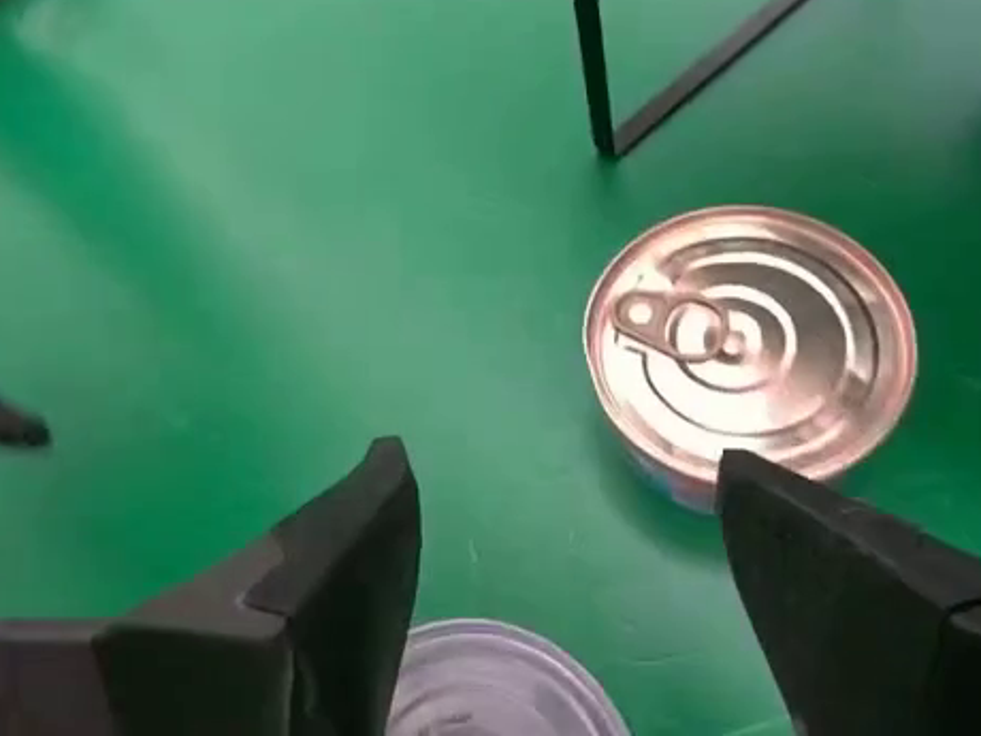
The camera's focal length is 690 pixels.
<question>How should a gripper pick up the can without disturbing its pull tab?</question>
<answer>Grip it by its sides and keep the jaws clear of the ring on top.</answer>
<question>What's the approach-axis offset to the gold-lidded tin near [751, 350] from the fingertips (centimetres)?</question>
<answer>7.8</answer>
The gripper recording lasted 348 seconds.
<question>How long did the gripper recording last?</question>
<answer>The recording lasted 348 seconds.</answer>
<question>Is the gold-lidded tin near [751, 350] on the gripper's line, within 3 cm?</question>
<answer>No</answer>
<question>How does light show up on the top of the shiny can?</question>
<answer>It makes bright, glossy reflections across the ridged lid.</answer>
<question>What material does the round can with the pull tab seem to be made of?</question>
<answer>Metal</answer>
